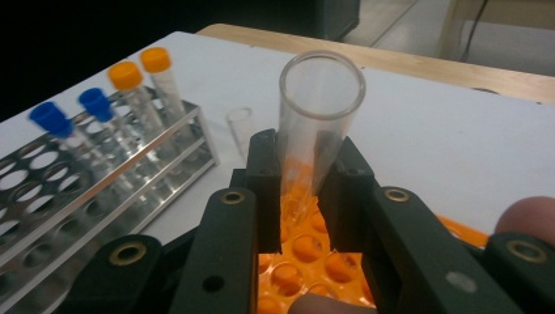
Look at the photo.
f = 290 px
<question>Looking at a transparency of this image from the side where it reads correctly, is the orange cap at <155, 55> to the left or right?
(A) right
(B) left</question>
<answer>B</answer>
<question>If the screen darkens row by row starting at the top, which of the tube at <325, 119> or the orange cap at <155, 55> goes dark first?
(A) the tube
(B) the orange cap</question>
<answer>B</answer>
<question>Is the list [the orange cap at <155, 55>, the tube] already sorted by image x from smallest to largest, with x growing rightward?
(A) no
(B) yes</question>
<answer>B</answer>
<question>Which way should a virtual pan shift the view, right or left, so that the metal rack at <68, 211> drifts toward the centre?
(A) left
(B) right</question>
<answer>A</answer>
